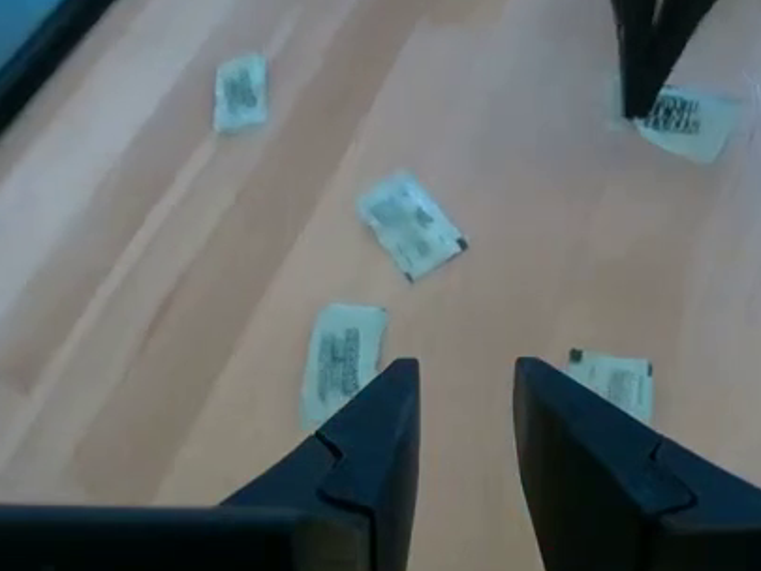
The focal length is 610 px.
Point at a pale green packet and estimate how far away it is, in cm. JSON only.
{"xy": [419, 237], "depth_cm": 31.1}
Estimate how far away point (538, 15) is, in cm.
37.2
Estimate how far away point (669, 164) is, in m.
0.31
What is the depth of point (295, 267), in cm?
31.6
